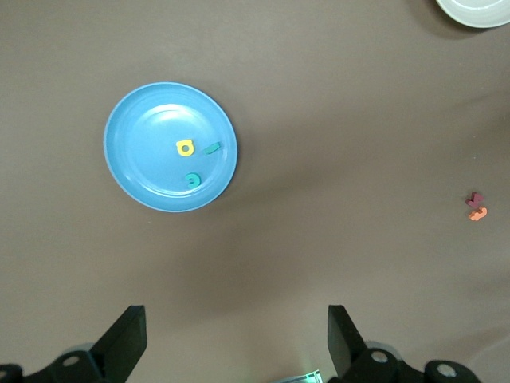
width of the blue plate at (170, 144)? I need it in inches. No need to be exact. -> 8 inches
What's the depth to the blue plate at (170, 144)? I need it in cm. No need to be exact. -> 48 centimeters
